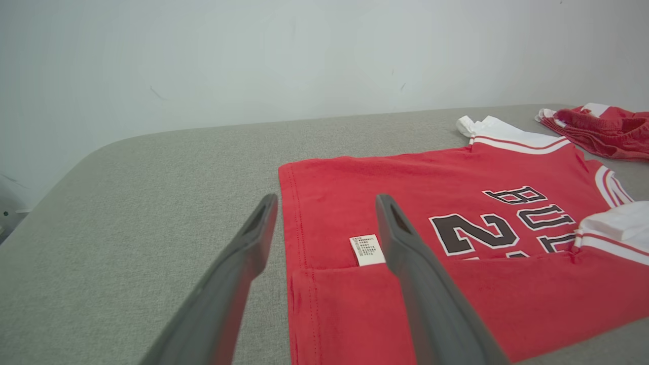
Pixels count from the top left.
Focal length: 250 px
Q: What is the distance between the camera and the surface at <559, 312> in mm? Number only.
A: 177
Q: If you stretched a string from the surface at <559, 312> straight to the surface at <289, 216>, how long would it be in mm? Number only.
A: 232
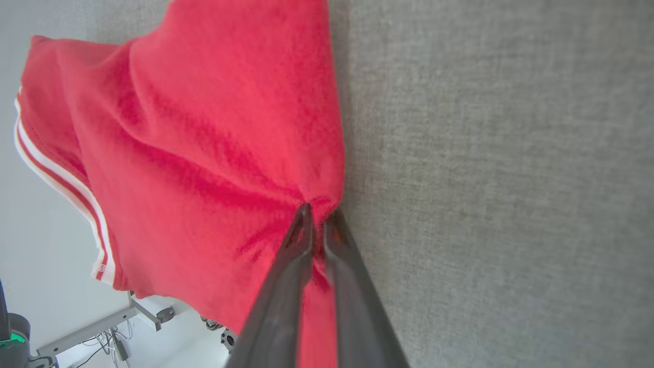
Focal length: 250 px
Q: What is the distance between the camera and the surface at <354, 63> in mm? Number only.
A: 76
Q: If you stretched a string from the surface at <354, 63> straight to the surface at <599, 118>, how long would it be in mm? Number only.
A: 60
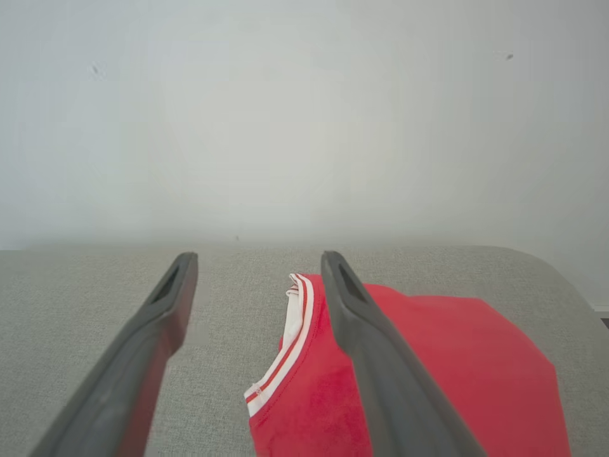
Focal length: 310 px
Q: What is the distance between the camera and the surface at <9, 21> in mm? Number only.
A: 387
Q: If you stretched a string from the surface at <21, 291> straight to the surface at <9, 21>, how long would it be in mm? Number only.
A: 393
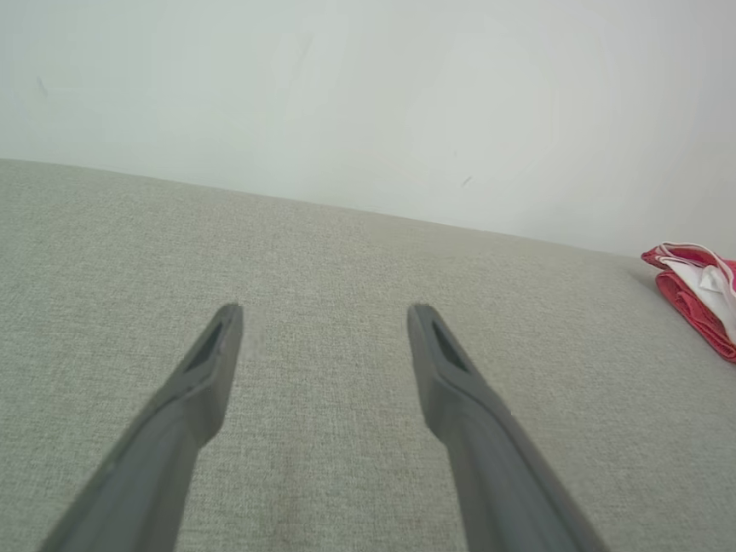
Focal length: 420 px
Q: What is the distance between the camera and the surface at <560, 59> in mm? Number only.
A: 553
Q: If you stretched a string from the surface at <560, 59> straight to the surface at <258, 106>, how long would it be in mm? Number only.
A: 391
